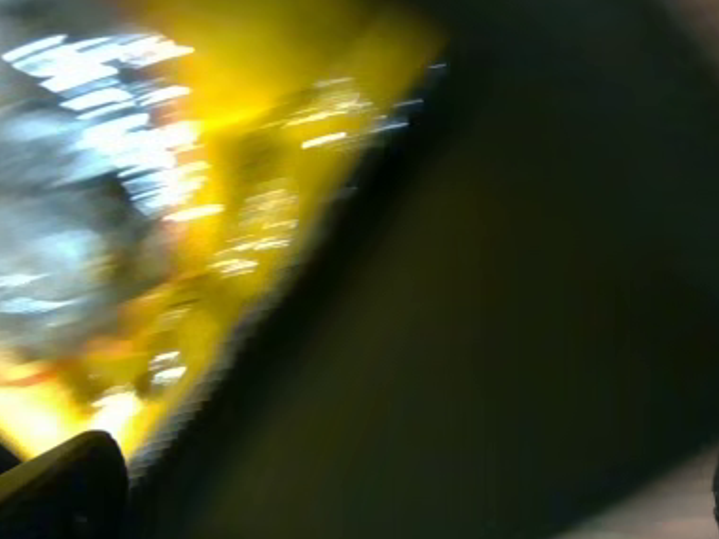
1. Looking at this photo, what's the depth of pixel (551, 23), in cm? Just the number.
8.7
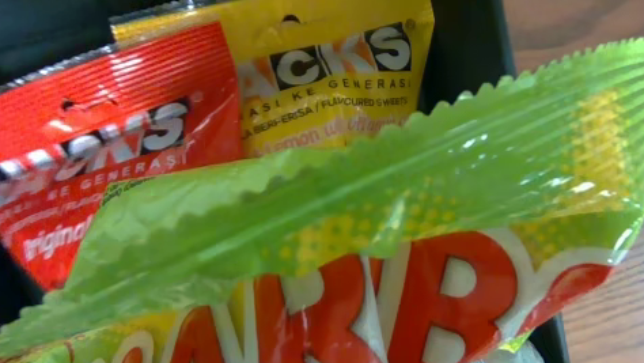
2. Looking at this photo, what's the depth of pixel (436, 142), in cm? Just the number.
7.2
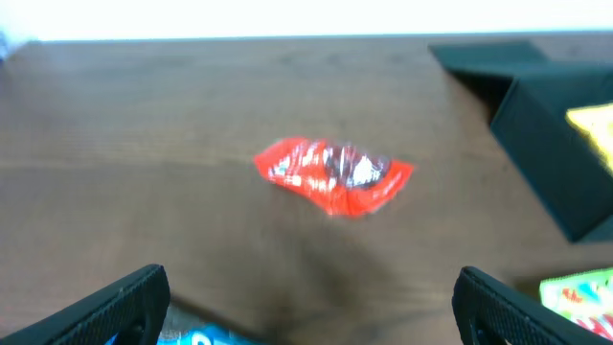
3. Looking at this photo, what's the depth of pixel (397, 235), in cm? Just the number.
31.8
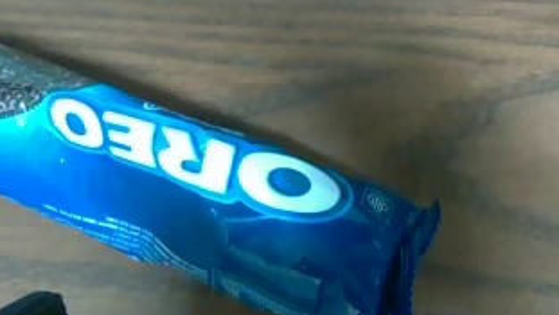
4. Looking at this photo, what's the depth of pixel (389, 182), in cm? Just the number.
20.0
